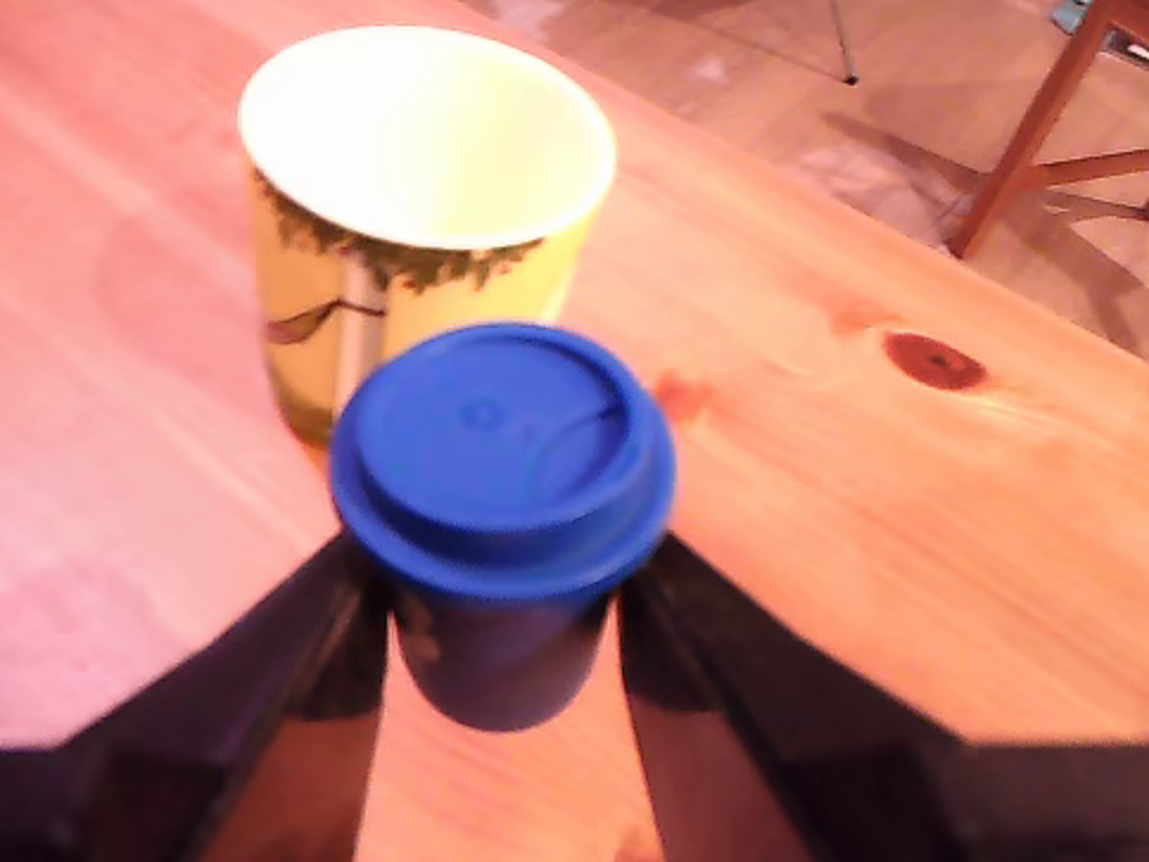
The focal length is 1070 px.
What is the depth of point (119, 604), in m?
0.23
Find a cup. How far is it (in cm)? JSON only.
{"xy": [433, 167], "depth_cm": 28.1}
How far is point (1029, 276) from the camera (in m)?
1.53
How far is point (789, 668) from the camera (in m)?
0.09
